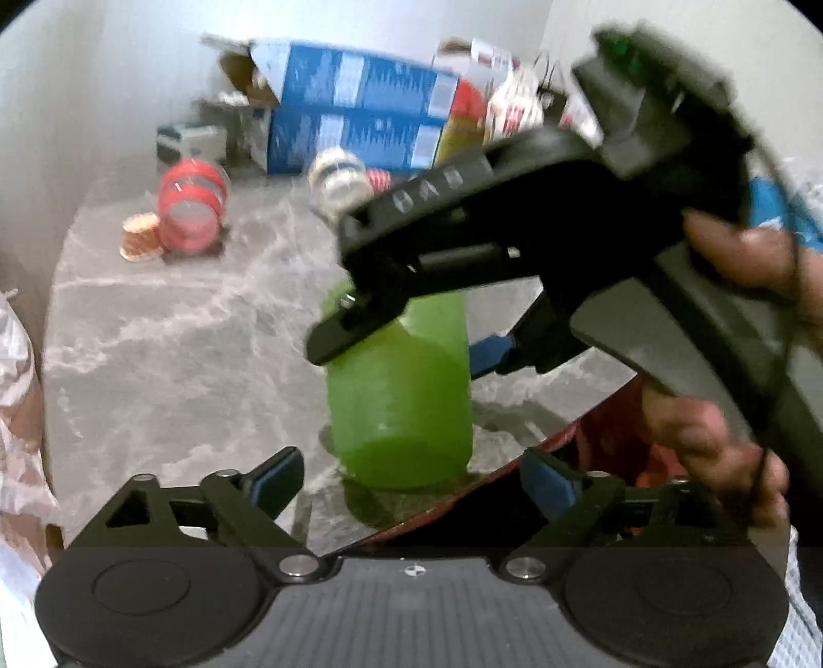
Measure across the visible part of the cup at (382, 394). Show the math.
True size ≈ 6.1 cm
Edges: (327, 399), (470, 388)
Size in pixels = sqrt((470 - 327)^2 + (399 - 388)^2) = 143 px
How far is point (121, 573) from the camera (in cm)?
4.5
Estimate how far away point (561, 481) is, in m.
0.105
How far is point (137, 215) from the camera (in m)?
0.330
